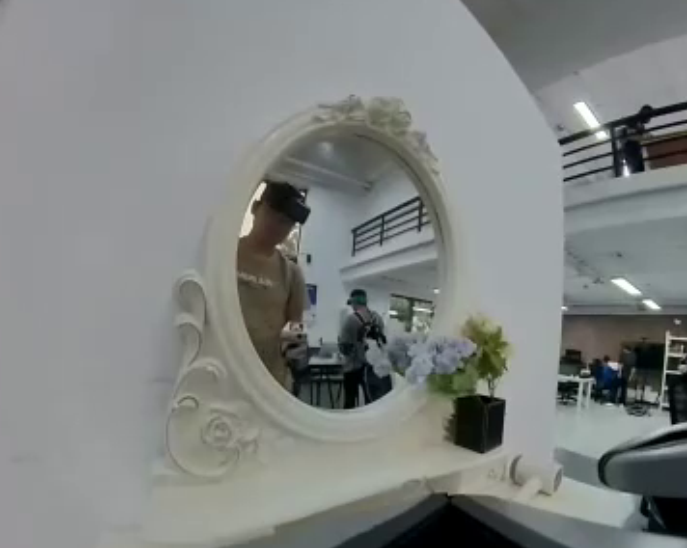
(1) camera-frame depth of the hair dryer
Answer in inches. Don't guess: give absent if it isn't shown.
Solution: It's 17.8 inches away.
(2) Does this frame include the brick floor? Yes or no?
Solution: No
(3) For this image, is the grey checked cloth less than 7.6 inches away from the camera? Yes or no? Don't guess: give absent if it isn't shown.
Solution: absent
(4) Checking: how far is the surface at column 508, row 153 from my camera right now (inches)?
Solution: 34.5 inches from the camera.
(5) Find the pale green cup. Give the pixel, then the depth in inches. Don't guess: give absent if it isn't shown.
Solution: absent
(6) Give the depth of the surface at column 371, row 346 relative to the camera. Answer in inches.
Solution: Approximately 23.7 inches.
